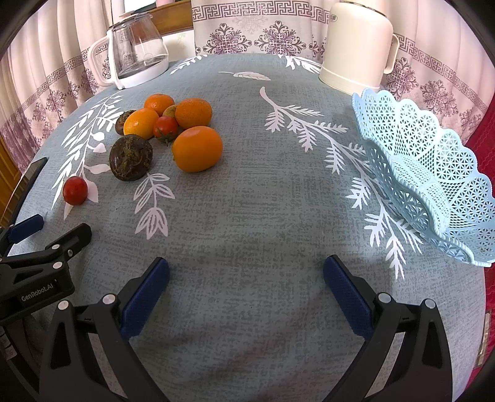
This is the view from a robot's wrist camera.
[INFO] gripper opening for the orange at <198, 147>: 0.041 m.
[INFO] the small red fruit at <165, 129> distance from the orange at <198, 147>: 0.065 m.
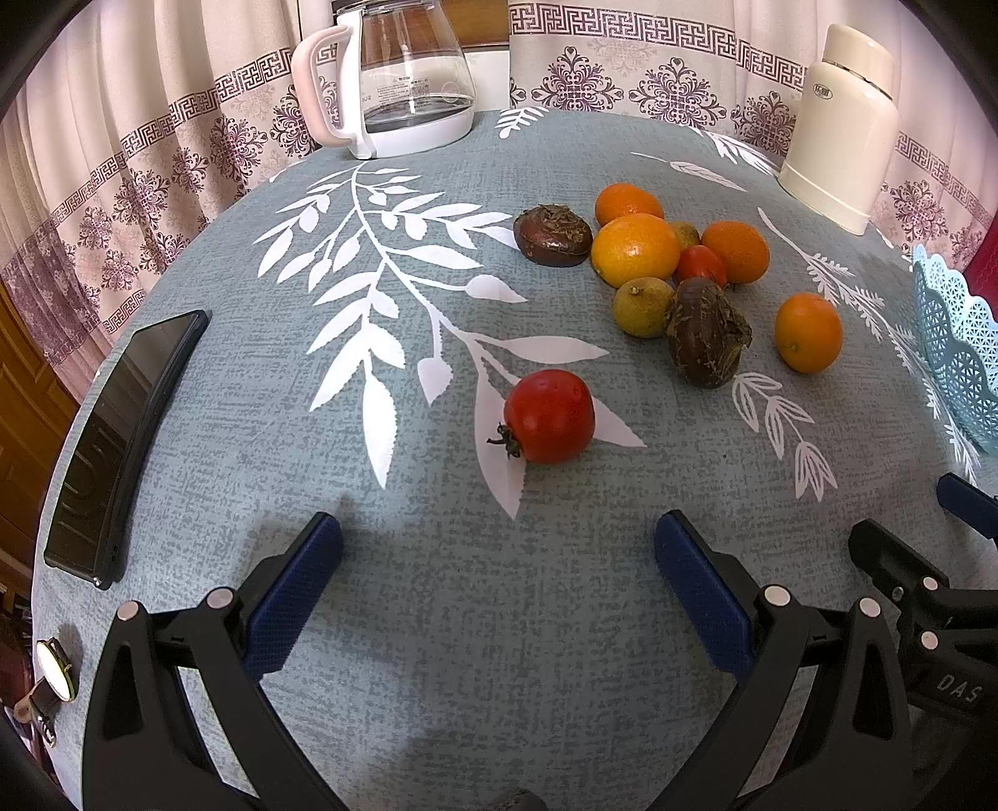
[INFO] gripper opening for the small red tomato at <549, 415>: 0.029 m.
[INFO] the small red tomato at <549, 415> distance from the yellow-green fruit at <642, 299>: 0.070 m.
